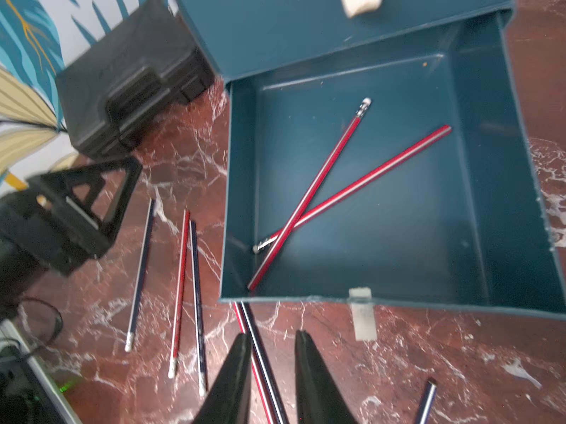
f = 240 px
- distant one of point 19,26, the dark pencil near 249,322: point 19,26
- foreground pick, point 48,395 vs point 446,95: point 446,95
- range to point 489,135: 17 centimeters
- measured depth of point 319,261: 20 centimeters
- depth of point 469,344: 23 centimeters
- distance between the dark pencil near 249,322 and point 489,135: 26 centimeters
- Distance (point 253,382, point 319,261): 15 centimeters
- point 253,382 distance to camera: 25 centimeters
